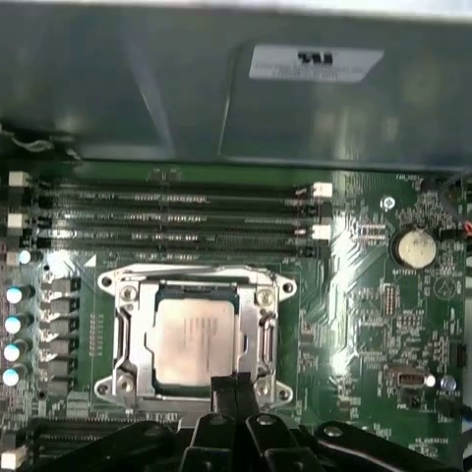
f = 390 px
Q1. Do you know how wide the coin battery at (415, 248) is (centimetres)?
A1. 2.3

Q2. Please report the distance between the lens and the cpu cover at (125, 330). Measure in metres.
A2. 0.197

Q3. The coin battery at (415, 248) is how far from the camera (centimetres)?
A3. 20.0

